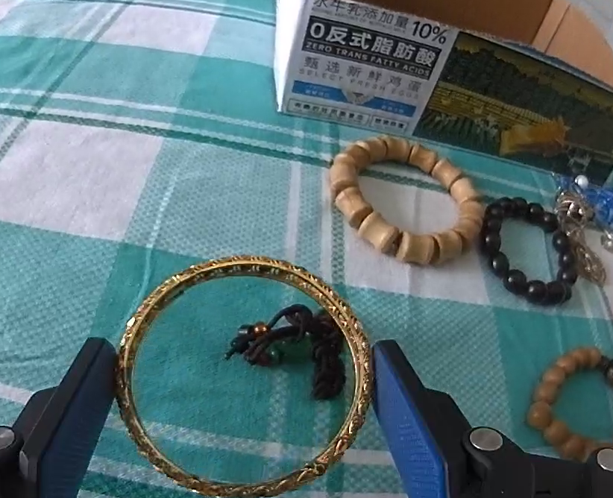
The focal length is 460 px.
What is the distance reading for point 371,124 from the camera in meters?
0.27

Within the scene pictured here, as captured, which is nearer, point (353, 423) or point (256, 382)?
point (353, 423)

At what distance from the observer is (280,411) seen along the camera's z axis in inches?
5.93

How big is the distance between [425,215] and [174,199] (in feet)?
0.42

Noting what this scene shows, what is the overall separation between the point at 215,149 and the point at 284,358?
0.384ft

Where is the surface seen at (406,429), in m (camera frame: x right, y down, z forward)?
(0.021, 0.037, 0.089)

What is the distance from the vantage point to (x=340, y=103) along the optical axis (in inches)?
10.19

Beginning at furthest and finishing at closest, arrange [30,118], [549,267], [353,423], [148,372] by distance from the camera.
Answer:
[549,267] > [30,118] > [148,372] > [353,423]

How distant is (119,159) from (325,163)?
0.347 feet

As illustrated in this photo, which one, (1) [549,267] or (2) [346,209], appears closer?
(2) [346,209]

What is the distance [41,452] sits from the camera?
0.06m

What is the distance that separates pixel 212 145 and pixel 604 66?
34.4cm

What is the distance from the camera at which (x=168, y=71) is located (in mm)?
265

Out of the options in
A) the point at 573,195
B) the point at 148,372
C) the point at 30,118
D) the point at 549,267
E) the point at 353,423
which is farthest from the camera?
the point at 573,195

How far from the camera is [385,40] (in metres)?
0.23

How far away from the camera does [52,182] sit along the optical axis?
0.612ft

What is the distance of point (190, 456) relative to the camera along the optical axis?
0.13 m

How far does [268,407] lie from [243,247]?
70mm

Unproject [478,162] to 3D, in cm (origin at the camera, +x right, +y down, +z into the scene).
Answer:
(11.4, -5.5, 28.5)

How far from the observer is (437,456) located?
7.3cm

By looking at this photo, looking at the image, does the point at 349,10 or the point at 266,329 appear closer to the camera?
the point at 266,329

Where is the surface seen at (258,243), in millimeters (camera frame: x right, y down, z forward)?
(-20, -2, 195)

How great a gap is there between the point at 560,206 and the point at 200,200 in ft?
0.72
